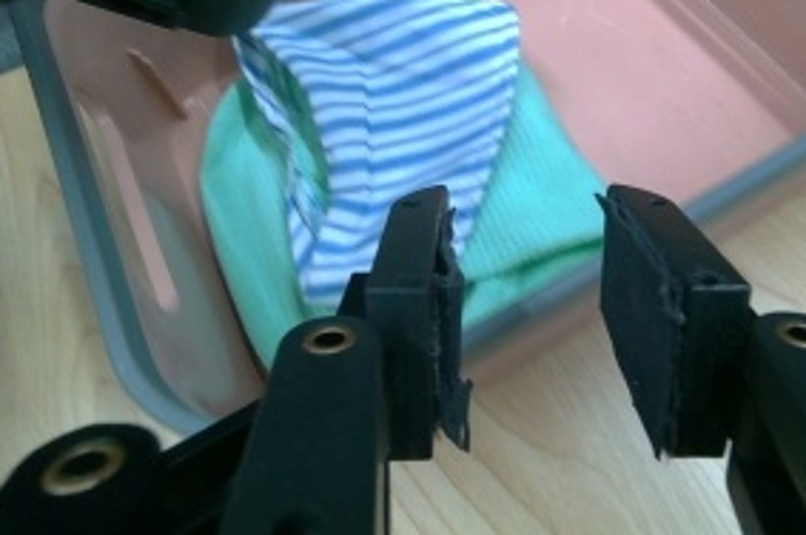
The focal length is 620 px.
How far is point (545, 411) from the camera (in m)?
0.209
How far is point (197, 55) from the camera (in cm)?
25.9
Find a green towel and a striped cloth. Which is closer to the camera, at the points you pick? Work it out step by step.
Green towel: pixel (536, 234), depth ≈ 21.1 cm
Striped cloth: pixel (380, 72), depth ≈ 24.1 cm
Compare the depths: 21.1 < 24.1
Closer to the camera: green towel
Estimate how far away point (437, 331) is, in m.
0.078
